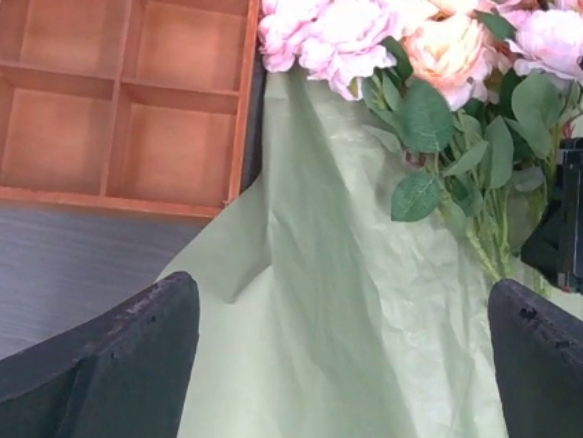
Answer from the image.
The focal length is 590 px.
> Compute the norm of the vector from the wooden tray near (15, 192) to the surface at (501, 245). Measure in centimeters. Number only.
34.0
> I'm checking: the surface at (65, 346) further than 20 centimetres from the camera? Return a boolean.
false
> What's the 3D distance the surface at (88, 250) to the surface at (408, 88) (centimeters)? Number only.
25.5
